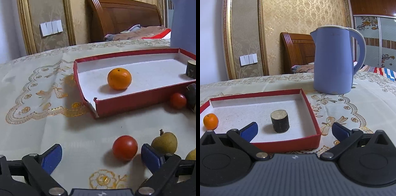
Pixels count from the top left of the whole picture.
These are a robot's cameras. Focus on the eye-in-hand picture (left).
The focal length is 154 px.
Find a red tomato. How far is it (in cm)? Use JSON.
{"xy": [124, 148], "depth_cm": 14.6}
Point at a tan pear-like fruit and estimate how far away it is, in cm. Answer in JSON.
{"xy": [164, 142], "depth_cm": 14.3}
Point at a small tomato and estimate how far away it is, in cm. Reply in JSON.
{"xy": [178, 101], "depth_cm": 21.0}
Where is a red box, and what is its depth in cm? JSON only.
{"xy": [144, 101], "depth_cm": 21.5}
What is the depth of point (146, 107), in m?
0.228
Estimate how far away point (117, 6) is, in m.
1.298
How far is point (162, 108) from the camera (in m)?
0.224
